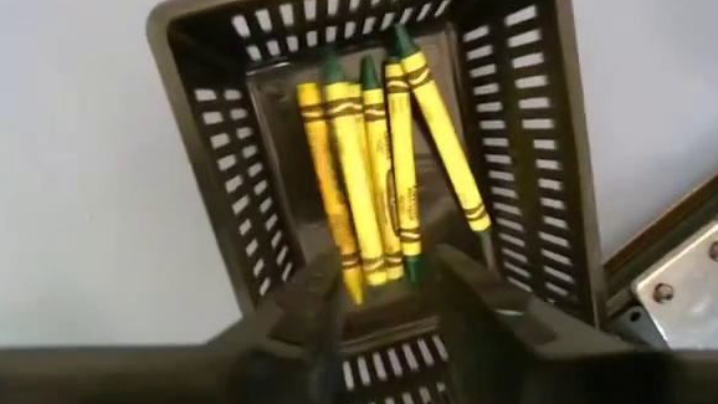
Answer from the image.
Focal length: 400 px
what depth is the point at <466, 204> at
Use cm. 16.3
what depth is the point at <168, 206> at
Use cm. 16.3
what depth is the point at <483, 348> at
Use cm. 7.9
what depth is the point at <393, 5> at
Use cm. 12.9
